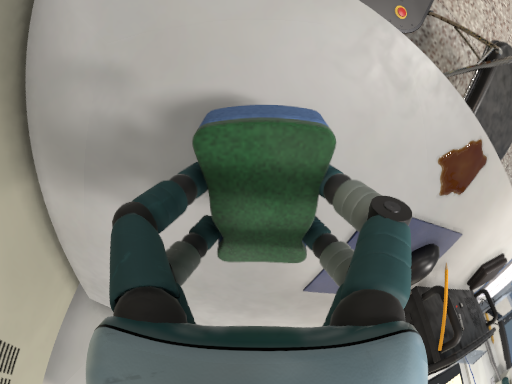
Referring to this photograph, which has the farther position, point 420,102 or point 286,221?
point 420,102

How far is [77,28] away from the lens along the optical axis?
0.346 ft

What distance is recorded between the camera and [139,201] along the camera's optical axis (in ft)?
0.257

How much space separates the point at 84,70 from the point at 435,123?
32.7 cm

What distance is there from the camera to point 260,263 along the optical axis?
28.0 centimetres

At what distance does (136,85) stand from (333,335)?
0.194 metres

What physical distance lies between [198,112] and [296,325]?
1.610ft

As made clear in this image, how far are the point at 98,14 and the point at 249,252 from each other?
0.732 feet

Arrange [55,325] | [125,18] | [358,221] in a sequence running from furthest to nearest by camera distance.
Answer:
[55,325]
[125,18]
[358,221]

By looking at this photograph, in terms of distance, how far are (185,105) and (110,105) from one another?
7.3cm

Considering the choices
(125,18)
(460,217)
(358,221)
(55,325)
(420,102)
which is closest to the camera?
(358,221)

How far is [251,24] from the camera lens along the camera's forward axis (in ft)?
0.396

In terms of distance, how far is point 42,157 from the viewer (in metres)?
0.183

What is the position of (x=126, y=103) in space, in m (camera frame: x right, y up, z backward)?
(-0.110, 0.075, -0.154)

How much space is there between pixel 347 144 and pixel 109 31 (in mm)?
223

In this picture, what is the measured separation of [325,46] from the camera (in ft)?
0.419

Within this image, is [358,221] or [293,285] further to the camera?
[293,285]

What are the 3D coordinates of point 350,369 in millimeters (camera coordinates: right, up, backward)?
(15, -28, -24)

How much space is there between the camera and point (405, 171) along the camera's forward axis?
0.617 ft

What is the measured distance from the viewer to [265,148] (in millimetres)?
92

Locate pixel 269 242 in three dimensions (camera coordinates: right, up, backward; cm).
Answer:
(0.8, -3.1, -13.1)

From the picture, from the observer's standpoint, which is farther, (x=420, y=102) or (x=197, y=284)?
(x=197, y=284)

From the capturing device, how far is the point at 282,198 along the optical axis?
108 millimetres
